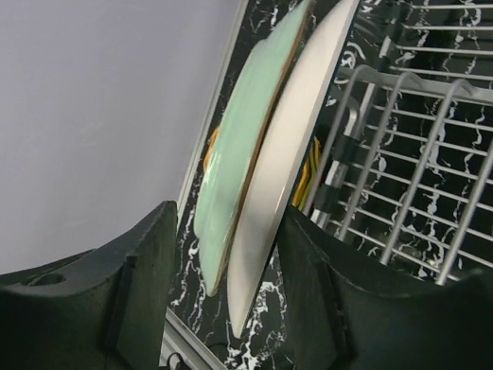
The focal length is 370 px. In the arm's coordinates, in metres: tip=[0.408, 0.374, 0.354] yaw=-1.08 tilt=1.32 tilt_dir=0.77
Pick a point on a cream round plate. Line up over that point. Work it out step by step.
Cream round plate: pixel (299, 129)
Going straight down, the gripper lands at: (468, 252)
Gap right in the picture: about 0.042 m (measured parallel to the ground, though from here the point appears left of the landing spot)
Gap up in the picture: about 0.019 m
Picture right, in the arm's axes = (cos(yaw), sin(yaw)) = (cos(-1.08), sin(-1.08)) = (0.471, -0.882)
Picture up, in the arm's axes = (-sin(yaw), cos(yaw)) = (0.882, 0.471)
Move = gap right * picture right + gap up * picture up = 0.042 * (0.471, -0.882) + 0.019 * (0.882, 0.471) = (0.037, -0.028) m
Target = tip + move = (0.408, 0.374) + (0.037, -0.028) = (0.445, 0.346) m
Length of the move = sqrt(0.037^2 + (-0.028)^2) = 0.046 m
Lined up before moving (within 0.02 m)? 0.046 >= 0.02, so no
